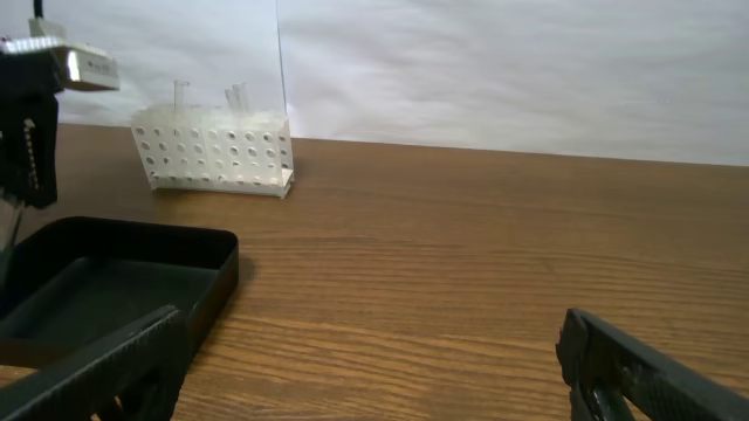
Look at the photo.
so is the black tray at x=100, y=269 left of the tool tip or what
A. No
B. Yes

B

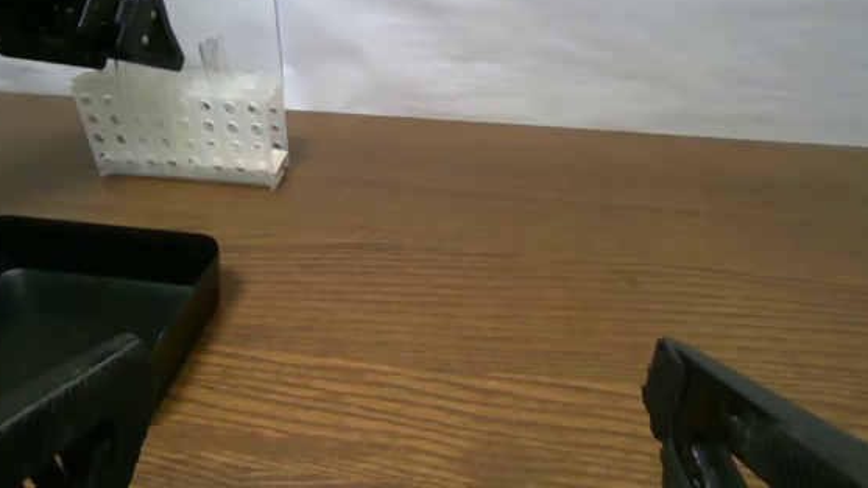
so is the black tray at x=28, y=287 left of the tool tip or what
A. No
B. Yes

B

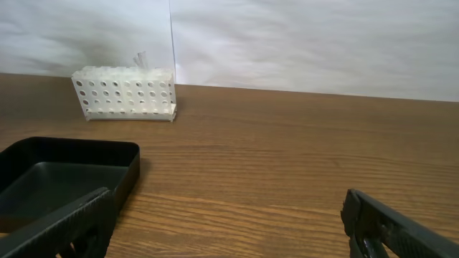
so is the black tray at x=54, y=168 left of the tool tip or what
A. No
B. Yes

B

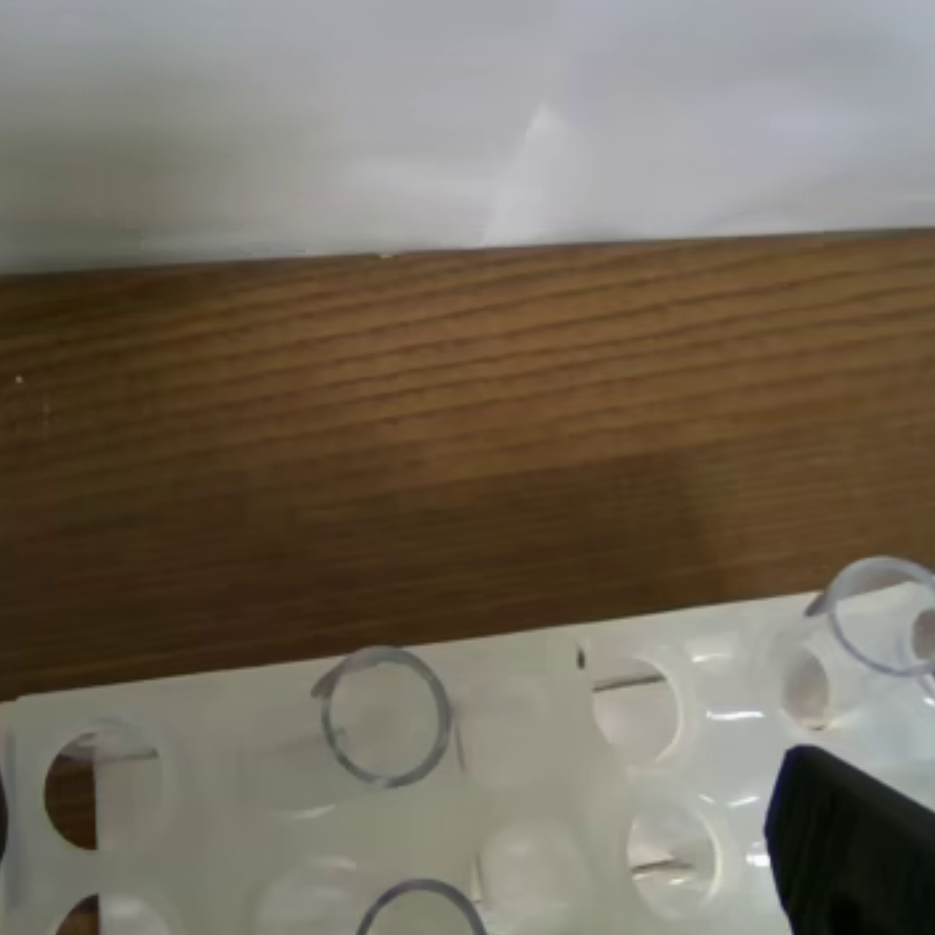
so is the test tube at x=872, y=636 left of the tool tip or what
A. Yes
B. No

B

